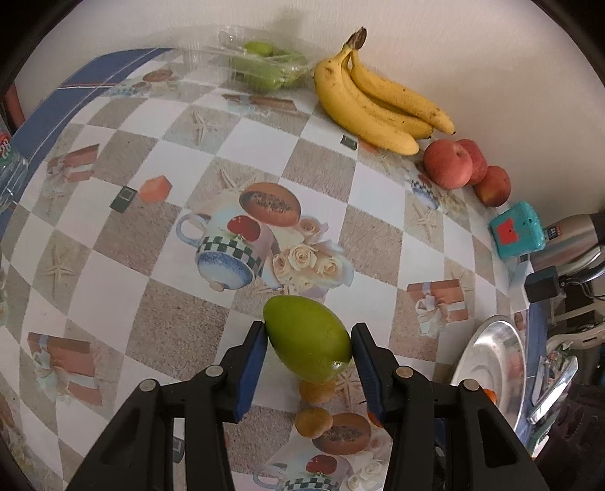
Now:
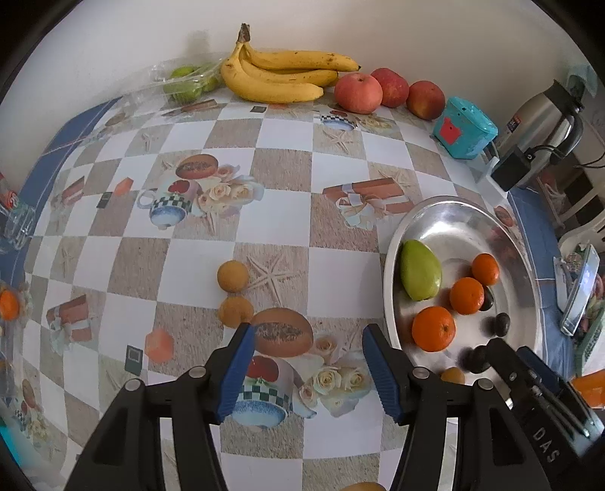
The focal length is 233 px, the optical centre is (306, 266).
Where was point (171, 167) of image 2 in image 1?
[233, 188]
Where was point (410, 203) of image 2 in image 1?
[466, 311]
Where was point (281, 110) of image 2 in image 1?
[373, 155]
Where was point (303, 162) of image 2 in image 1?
[394, 243]
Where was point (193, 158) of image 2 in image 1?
[266, 186]
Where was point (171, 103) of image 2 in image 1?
[237, 83]
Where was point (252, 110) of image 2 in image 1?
[342, 140]
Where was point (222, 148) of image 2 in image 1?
[306, 186]
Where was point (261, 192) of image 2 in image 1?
[351, 274]
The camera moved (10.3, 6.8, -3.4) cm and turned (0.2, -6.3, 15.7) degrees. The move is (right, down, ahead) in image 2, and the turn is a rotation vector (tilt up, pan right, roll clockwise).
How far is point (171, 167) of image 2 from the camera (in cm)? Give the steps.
In image 1: (233, 188)
Lens distortion: too large to triangulate
Depth by eye ~ 22.3 cm
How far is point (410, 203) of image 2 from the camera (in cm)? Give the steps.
In image 1: (466, 311)
Lens distortion: too large to triangulate
Depth by eye ~ 23.7 cm
